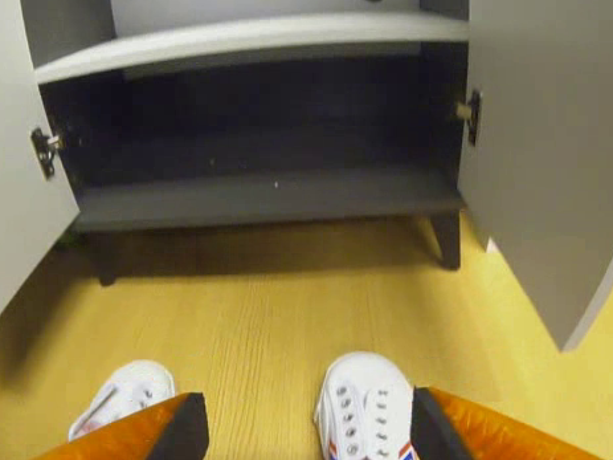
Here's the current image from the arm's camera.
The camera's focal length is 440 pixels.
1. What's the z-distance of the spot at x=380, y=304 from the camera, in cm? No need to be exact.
48 cm, roughly.
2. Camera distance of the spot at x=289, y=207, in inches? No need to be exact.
Somewhere near 18 in.
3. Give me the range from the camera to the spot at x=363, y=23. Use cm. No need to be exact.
Roughly 38 cm.
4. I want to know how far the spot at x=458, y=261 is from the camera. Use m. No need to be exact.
0.51 m, roughly.
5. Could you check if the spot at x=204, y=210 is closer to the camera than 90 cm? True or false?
true
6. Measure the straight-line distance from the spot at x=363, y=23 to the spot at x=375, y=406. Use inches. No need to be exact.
They're about 16 in apart.
